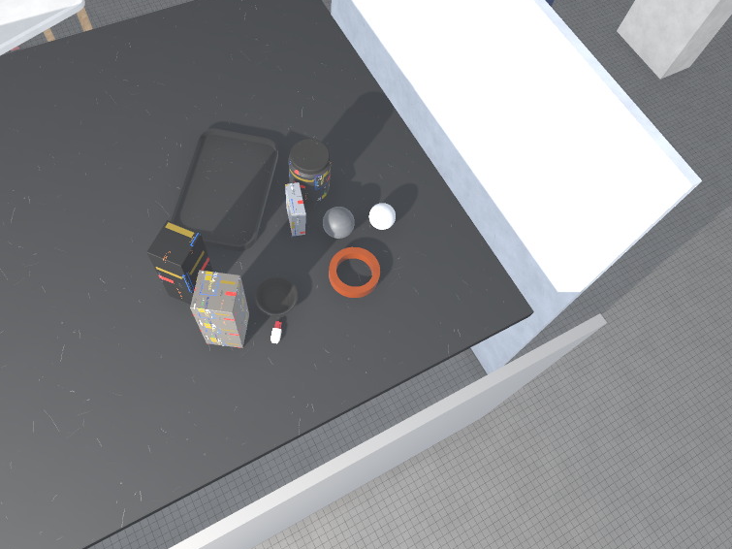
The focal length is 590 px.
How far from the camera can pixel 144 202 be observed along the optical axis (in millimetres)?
1260

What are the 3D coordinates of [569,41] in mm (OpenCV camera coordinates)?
(339, -389, 993)

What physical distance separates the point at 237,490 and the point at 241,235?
799mm

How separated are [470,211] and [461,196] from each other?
4.7 cm

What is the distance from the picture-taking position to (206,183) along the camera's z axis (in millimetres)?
1290

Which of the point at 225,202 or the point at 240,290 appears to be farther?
the point at 225,202

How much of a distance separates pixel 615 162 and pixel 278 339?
2.247ft

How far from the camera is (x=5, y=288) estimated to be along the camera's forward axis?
3.776 ft

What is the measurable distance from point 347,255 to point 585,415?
1.049 metres

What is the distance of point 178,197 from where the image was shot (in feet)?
4.103

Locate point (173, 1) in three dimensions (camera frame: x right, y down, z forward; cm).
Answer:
(-77.9, -110.1, 240.1)

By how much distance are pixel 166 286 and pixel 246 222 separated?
0.225 meters

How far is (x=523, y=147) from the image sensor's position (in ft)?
4.013

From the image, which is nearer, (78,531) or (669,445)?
(78,531)

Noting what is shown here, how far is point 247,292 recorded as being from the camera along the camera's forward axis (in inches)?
47.07

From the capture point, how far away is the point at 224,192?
1285 mm

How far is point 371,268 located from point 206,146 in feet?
1.535

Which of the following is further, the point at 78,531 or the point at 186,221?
the point at 186,221

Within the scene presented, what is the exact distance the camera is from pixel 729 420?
187.3 cm

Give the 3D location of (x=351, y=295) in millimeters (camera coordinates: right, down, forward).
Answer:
(-29, 42, 1201)

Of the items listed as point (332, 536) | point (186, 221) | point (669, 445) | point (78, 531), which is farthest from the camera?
point (669, 445)

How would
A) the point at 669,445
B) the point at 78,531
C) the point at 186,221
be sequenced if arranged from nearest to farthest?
the point at 78,531, the point at 186,221, the point at 669,445

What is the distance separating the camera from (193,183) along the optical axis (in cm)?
128.7
